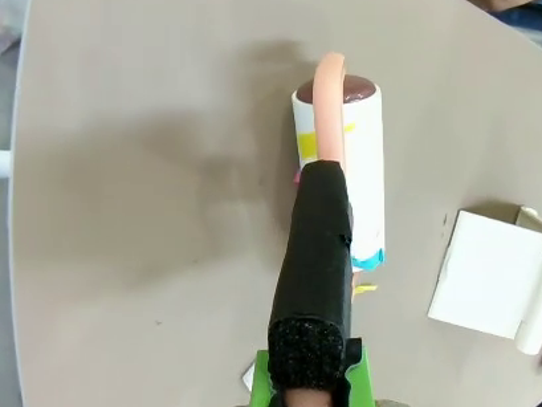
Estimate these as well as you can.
Query: For this photo, is the white folded stand located at [502, 276] or the spot at pixel [4, 48] closer to the camera?
Options: the white folded stand located at [502, 276] | the spot at pixel [4, 48]
Result: the white folded stand located at [502, 276]
Query: What is the distance between the camera and the spot at pixel [102, 354]?
Options: 24.4 centimetres | 78.8 centimetres | 43.9 centimetres
Result: 24.4 centimetres
Query: How far off is the spot at pixel [45, 35] from whoever took this picture?
Options: 18.1 centimetres | 12.6 centimetres
Result: 18.1 centimetres
Query: what's the real distance the white folded stand located at [502, 276] to the spot at pixel [422, 403]
Options: 18.7 centimetres | 9.1 centimetres | 77.9 centimetres | 38.1 centimetres
Result: 18.7 centimetres
Query: distance camera the spot at pixel [422, 403]
Options: 21.8 centimetres | 32.3 centimetres | 47.8 centimetres
Result: 47.8 centimetres
